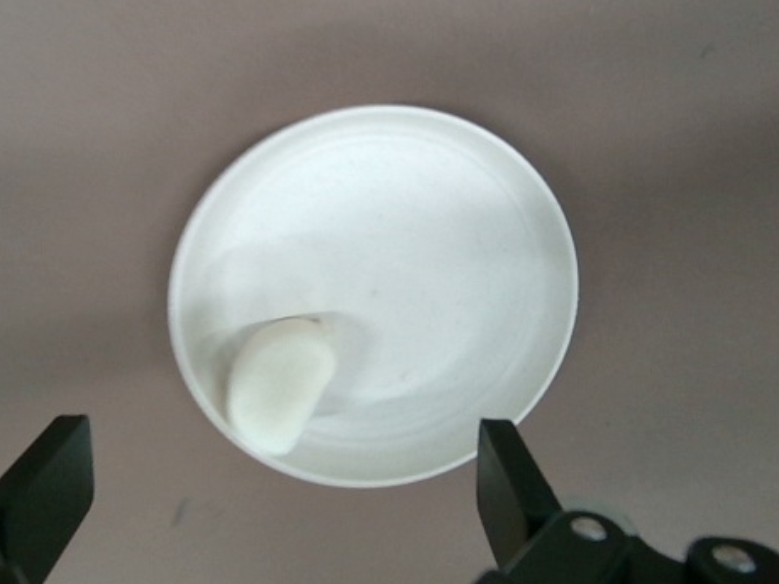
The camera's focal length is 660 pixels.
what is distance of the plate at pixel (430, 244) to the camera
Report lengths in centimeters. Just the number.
33.1
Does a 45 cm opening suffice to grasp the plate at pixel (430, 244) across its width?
yes
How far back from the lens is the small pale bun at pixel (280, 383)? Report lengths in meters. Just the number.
0.305
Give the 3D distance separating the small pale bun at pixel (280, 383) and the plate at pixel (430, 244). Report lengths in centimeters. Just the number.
10.1
